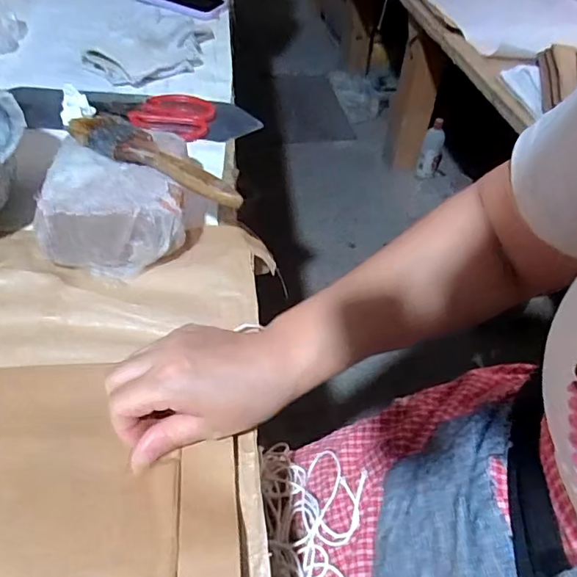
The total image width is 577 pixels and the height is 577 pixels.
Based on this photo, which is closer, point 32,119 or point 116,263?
point 116,263

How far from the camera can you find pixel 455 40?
3.873 ft

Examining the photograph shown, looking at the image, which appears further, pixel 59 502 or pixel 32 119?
pixel 32 119

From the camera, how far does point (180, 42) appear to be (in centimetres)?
73.6

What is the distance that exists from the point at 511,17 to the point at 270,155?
830 millimetres

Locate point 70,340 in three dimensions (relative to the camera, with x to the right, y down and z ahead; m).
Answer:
(-0.165, 0.040, 0.393)

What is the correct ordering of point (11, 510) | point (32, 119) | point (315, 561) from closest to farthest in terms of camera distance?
1. point (11, 510)
2. point (315, 561)
3. point (32, 119)

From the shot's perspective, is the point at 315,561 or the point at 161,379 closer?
the point at 161,379

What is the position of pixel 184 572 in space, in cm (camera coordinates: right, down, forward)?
(-5.5, 14.9, 27.3)

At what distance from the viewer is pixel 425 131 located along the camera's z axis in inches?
62.72

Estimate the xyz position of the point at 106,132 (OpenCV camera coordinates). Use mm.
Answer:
(-160, -137, 455)

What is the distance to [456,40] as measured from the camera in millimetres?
1179

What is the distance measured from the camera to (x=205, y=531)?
0.291 m

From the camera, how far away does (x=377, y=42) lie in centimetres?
220.2

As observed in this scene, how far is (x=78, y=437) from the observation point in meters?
0.325

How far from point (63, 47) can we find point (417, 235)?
2.241ft

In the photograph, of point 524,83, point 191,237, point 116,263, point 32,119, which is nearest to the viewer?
point 116,263

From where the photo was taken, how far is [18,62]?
2.430ft

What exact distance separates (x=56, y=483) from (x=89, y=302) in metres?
0.153

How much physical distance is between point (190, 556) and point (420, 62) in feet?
4.712

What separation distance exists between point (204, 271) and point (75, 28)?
59.9 cm

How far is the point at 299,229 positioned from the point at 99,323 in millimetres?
1353

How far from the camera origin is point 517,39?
4.342ft
